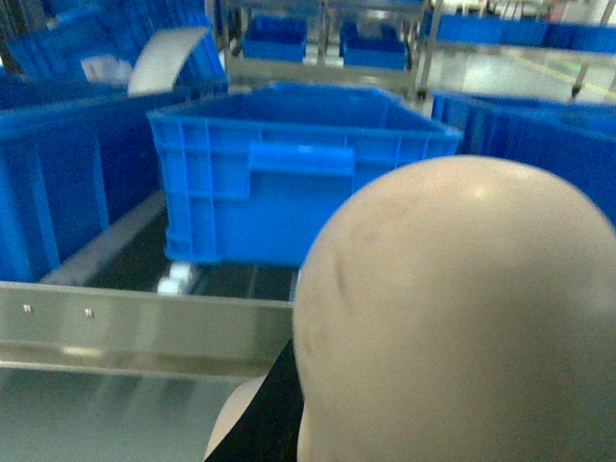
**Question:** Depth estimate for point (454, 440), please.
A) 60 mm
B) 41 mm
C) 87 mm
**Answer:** A)

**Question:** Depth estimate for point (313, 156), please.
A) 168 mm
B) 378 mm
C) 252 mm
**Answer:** B)

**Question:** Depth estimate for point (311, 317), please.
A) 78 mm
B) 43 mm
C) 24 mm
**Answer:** A)

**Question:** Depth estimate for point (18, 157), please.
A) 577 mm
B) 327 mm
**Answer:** B)

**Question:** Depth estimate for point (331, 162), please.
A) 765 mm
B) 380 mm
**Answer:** B)

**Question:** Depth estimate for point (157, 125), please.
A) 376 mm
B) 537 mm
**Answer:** A)

